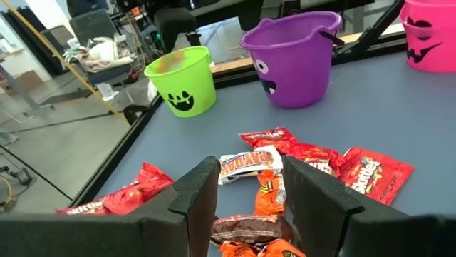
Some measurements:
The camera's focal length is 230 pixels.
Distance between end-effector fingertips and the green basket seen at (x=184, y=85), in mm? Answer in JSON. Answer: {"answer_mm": 385}
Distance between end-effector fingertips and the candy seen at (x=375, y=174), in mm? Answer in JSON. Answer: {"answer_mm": 224}
